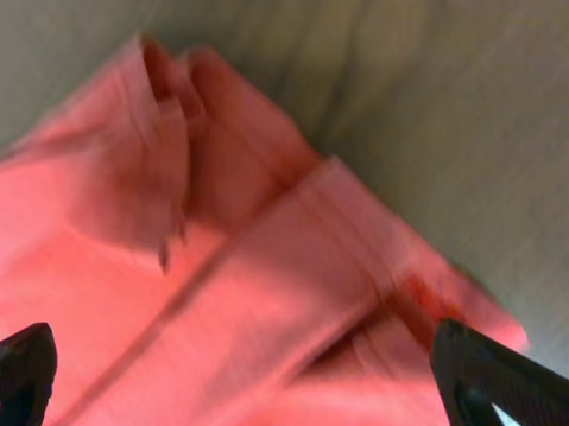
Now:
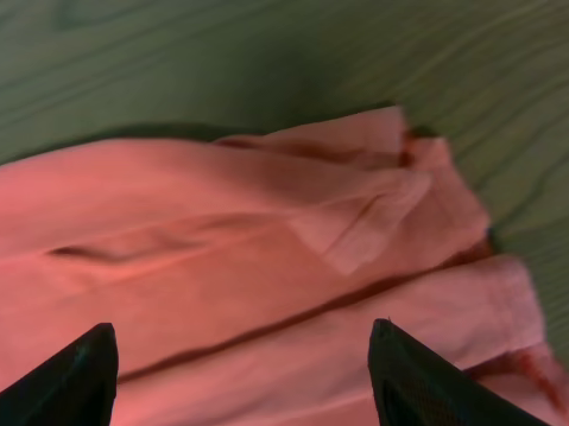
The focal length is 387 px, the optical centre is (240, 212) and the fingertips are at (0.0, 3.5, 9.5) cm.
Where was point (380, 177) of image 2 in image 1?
[138, 131]
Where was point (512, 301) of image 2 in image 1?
[353, 224]
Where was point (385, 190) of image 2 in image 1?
[143, 147]
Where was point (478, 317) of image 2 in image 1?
[322, 265]
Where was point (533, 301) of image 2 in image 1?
[377, 208]
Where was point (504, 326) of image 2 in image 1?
[355, 261]
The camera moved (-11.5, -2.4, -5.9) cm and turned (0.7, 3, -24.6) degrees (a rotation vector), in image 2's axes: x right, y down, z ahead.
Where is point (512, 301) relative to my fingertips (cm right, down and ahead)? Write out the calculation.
In image 1: (353, 224)
Lens distortion: small
With the camera's turn undone = (353, 224) rotated by (-0.7, -3, 24.6) degrees = (316, 270)
Shift in x = 316 - 512 = -196 px
Pixels from centre = 316 - 240 = 76 px
Depth = (focal length · move right - pixels from centre · move ahead) / shift = (387 · (-11.5) - 76 · (-5.9)) / (-196) = (-4450.5 - (-448.4)) / (-196) = -4002.1 / (-196) = 20.4 cm
Right of the camera ≈ 14.6 cm
Down from the camera ≈ 4.8 cm
Offset = (right, down, depth) - fingertips = (14.6, 4.8, 20.4) - (0.0, 3.5, 9.5) = (14.6, 1.3, 10.9) cm
Between the fingers? no
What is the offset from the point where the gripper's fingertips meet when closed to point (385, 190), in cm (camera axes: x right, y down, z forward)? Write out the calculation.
In image 1: (143, 147)
Lens distortion: small
With the camera's turn undone = (143, 147) rotated by (-0.7, -3, 24.6) degrees = (158, 112)
Shift in x = 158 - 385 = -227 px
Pixels from centre = 158 - 240 = -82 px
Depth = (focal length · move right - pixels from centre · move ahead) / shift = (387 · (-11.5) - (-82) · (-5.9)) / (-227) = (-4450.5 - 483.8) / (-227) = -4934.3 / (-227) = 21.7 cm
Right of the camera = (x - centre x) · depth / focal length = (385 - 240) · 21.7 / 387 = 8.1 cm
Down from the camera = (y - centre y) · depth / focal length = (190 - 212) · 21.7 / 387 = -1.2 cm
Offset = (right, down, depth) - fingertips = (8.1, -1.2, 21.7) - (0.0, 3.5, 9.5) = (8.1, -4.7, 12.2) cm
Between the fingers? no
